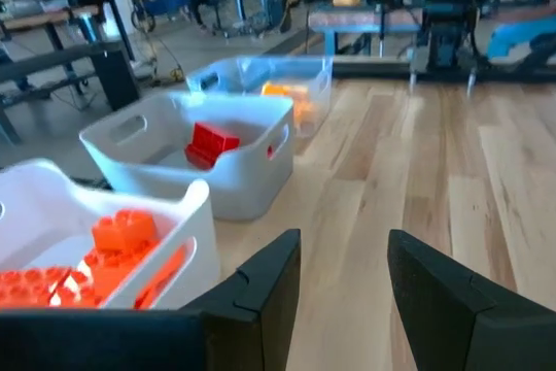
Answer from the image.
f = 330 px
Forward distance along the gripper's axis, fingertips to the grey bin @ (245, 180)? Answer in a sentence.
The forward offset of the grey bin @ (245, 180) from the gripper's fingertips along the gripper's axis is 185 millimetres.
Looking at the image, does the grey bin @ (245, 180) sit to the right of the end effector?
no
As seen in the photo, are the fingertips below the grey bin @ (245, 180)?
Yes.
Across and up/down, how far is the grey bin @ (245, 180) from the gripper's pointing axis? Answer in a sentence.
In the gripper's own frame, pointing the fingers straight at the grey bin @ (245, 180) calls for a shift of 77 millimetres to the left and 40 millimetres down.
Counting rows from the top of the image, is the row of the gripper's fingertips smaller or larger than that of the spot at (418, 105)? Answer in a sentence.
The row number is larger for the gripper's fingertips.
